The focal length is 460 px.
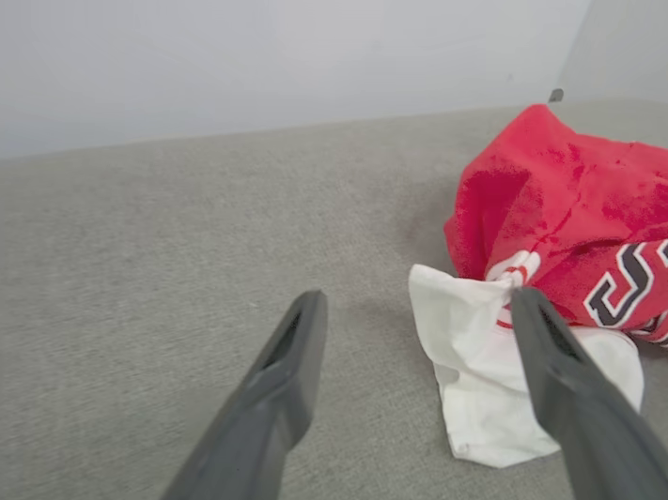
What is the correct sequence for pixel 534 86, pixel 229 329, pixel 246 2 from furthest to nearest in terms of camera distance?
1. pixel 534 86
2. pixel 246 2
3. pixel 229 329

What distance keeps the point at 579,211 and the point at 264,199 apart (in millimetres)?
206

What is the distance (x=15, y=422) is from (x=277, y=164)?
222mm

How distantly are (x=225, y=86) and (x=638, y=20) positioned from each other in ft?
2.443

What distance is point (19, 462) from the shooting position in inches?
8.10

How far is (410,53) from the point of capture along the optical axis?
563 mm

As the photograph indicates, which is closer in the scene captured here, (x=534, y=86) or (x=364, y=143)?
(x=364, y=143)

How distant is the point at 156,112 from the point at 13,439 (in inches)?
14.68

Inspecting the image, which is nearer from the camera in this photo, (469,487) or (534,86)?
(469,487)

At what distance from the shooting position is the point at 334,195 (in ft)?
1.101

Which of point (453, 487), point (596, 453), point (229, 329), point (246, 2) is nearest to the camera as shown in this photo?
point (596, 453)

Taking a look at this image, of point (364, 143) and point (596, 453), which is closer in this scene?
point (596, 453)

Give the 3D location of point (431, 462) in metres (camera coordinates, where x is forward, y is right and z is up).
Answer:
(0.208, 0.044, -0.097)

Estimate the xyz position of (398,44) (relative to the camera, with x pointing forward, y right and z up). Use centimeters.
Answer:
(54.9, 7.7, 25.1)

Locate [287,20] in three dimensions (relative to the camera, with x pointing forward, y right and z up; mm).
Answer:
(486, -49, 239)

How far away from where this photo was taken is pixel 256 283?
0.272 meters

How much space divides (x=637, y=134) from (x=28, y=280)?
561 mm

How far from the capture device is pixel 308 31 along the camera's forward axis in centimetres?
50.1

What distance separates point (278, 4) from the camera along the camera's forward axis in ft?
1.546

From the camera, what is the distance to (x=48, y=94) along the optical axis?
0.461 metres

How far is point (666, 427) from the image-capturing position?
22.3 cm

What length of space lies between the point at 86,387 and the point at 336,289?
124 millimetres

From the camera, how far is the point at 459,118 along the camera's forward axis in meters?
0.446
